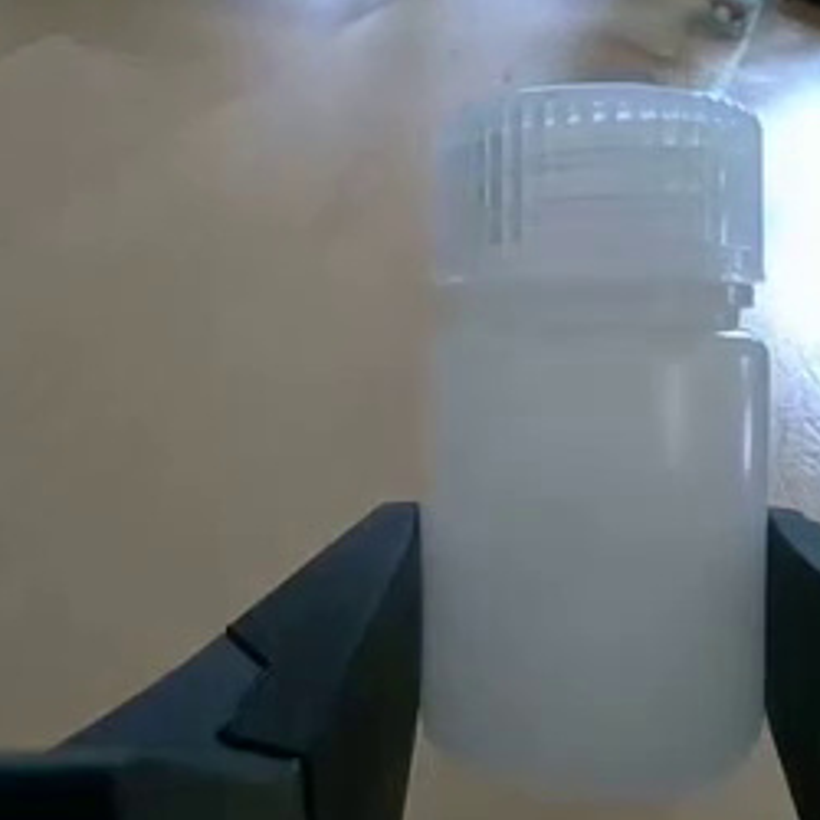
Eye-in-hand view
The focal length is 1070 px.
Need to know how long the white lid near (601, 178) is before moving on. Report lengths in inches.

1.1

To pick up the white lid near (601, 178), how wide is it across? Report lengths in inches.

0.6

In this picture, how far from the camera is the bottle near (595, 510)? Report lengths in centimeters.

8.7

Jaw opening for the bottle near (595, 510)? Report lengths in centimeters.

2.9

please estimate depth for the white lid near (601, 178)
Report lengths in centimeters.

8.8

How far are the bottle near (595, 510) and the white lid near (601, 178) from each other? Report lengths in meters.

0.027

